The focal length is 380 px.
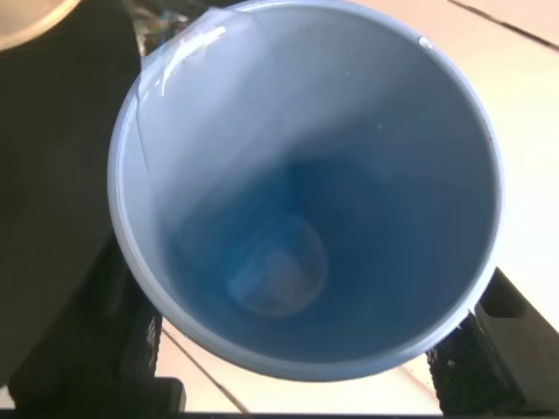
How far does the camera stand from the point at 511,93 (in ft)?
1.15

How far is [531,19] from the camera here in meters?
0.35

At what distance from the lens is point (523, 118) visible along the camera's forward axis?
348mm

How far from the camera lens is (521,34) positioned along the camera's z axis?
1.152ft

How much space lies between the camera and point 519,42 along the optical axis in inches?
13.74

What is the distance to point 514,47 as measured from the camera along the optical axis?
0.35 m

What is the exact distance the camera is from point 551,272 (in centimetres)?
34.5

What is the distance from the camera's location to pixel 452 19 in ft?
1.20

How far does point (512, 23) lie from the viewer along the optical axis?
35.1 cm
